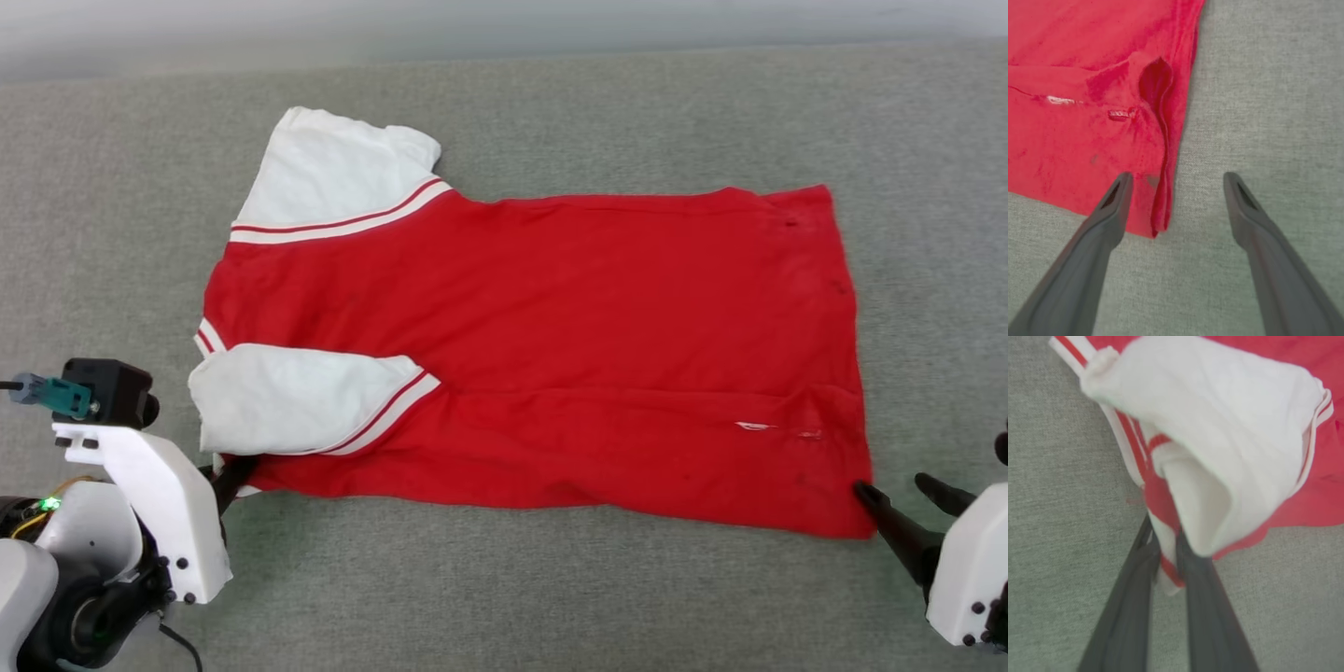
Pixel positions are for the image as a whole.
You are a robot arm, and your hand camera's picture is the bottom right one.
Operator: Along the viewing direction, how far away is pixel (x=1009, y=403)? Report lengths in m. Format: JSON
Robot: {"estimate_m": 0.119}
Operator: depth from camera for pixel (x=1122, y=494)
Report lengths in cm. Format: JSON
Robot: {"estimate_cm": 13.0}
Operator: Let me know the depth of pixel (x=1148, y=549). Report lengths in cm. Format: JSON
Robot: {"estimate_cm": 7.9}
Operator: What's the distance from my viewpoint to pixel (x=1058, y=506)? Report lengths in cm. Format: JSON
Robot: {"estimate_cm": 12.2}
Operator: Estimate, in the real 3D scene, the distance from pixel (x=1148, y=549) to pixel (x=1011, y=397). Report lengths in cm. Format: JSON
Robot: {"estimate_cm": 11.4}
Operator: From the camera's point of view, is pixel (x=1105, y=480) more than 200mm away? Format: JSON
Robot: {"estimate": false}
